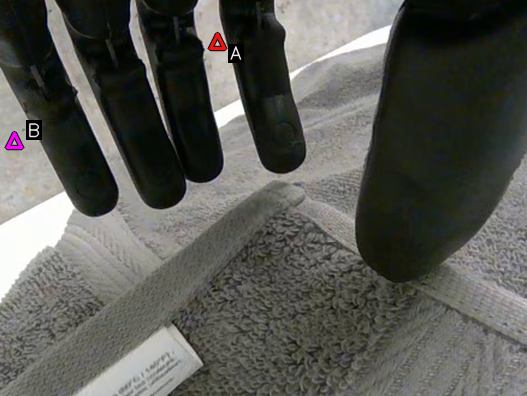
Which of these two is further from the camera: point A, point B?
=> point A
